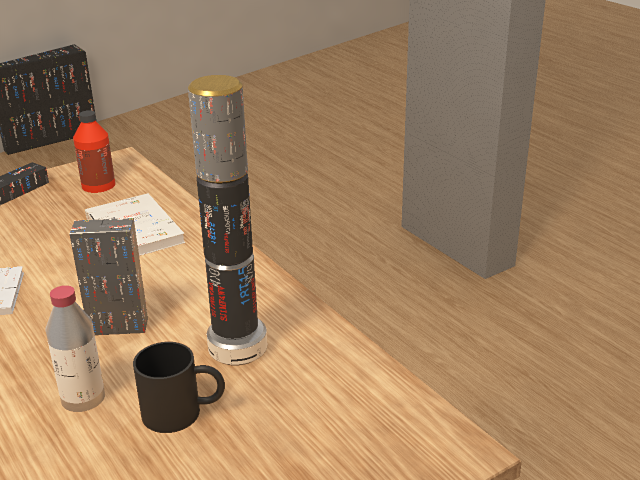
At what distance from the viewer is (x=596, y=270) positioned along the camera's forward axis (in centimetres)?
291.4

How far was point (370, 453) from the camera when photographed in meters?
1.064

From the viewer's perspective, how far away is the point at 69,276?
56.16 inches

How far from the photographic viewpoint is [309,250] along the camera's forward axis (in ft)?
10.034

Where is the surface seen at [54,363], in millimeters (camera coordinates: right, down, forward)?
(-340, 158, 1108)

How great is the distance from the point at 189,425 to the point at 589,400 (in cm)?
154.3

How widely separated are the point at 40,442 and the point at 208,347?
10.23 inches

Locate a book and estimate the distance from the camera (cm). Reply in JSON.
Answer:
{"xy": [147, 221], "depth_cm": 154.4}

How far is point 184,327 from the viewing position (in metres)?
1.298

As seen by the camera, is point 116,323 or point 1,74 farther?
point 1,74

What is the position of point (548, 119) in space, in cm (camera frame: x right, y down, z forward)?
(107.0, -56.4, 405.6)

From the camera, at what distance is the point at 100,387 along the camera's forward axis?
1.145 metres

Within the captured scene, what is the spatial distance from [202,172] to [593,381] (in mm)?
1685

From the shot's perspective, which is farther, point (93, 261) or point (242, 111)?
point (93, 261)

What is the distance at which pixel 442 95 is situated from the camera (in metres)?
2.774

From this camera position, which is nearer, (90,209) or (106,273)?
(106,273)

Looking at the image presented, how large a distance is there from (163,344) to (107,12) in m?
3.166

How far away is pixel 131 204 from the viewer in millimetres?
1601
